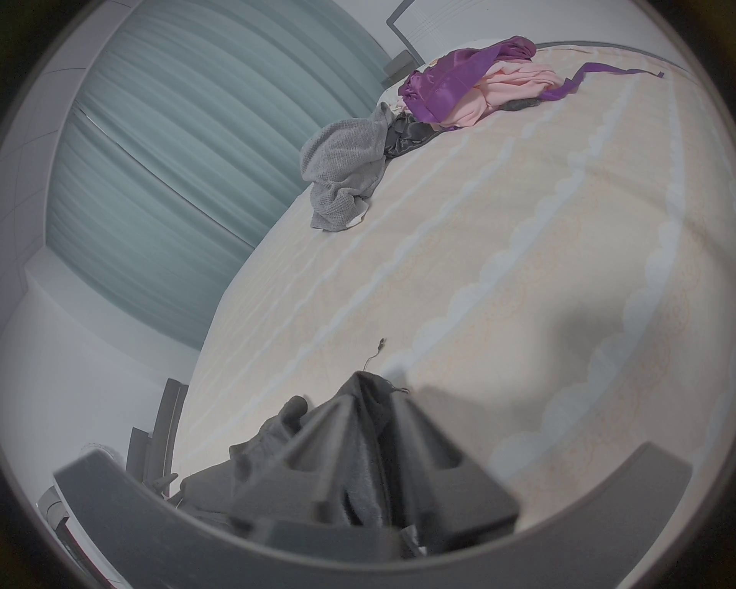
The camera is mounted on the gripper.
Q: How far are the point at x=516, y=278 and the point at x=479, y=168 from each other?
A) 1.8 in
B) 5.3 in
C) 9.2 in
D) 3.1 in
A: B
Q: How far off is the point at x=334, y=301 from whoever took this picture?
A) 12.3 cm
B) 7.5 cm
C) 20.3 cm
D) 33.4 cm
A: C
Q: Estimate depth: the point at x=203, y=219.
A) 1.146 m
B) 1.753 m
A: A
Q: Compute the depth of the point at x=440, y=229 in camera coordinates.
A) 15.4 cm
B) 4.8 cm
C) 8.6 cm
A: A
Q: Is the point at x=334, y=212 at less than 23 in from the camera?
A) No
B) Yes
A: B
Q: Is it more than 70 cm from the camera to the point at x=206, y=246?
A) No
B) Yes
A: B
